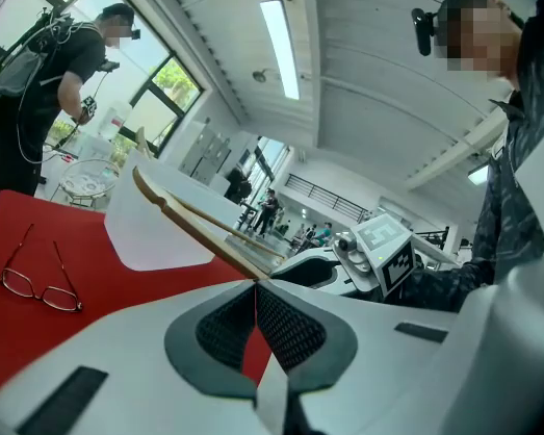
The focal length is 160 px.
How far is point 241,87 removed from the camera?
7.942 feet

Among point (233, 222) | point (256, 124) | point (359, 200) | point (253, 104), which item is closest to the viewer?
point (233, 222)

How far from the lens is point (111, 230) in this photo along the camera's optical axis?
0.275m

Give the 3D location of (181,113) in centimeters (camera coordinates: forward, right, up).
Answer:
(233.6, -171.1, 196.6)

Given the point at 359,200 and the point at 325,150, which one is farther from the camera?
the point at 359,200

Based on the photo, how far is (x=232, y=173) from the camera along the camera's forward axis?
3.695m

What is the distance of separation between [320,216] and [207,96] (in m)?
4.344

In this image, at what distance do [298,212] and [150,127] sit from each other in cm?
451.3

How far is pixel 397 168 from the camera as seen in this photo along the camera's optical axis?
8.167 ft

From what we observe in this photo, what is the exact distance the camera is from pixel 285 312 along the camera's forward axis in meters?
0.085

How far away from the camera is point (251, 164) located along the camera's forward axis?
4.462 meters

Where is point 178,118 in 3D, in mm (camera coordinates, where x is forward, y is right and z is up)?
(2340, -1769, 1881)

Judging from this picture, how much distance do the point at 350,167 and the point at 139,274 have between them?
11.148ft

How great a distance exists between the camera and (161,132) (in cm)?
227.1

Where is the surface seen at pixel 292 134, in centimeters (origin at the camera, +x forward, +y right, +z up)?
(309.0, 47.0, 175.7)

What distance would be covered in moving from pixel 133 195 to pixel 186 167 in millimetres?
2495

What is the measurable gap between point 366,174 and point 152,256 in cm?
343.2

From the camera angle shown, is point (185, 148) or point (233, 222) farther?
point (185, 148)

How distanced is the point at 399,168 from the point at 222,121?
3.734 m

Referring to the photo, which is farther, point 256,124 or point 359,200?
point 359,200

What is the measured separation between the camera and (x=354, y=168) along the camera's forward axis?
2.876 meters

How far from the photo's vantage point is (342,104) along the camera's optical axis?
6.167 ft

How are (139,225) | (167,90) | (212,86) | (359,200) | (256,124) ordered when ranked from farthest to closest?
(359,200), (256,124), (212,86), (167,90), (139,225)
